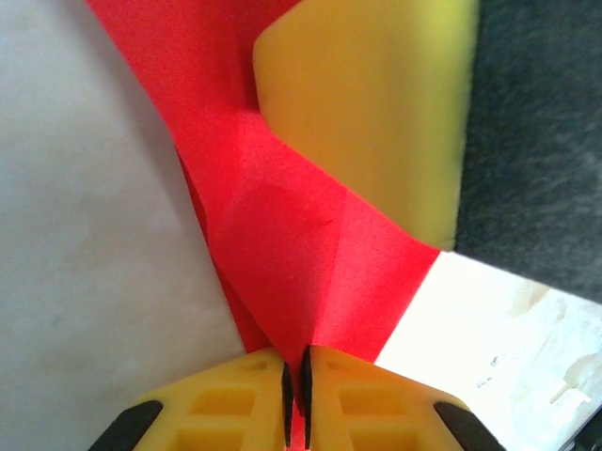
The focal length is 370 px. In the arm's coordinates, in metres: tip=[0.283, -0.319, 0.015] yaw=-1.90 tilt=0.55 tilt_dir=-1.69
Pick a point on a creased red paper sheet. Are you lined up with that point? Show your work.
Creased red paper sheet: pixel (316, 270)
Going straight down, the gripper lands at: (298, 363)
Offset right in the picture ≈ 0.004 m
Offset up in the picture ≈ 0.026 m
Picture right, in the arm's axes = (cos(yaw), sin(yaw)) = (cos(-1.90), sin(-1.90)) = (-0.323, -0.946)
Picture up, in the arm's axes = (-sin(yaw), cos(yaw)) = (0.946, -0.323)
Move = offset right * picture right + offset up * picture up = 0.004 * (-0.323, -0.946) + 0.026 * (0.946, -0.323) = (0.023, -0.012) m
Goal = tip + move = (0.283, -0.319) + (0.023, -0.012) = (0.306, -0.331) m
Distance to move = sqrt(0.023^2 + (-0.012)^2) = 0.026 m
Lined up (within 0.02 m)? 0.026 >= 0.02, so no
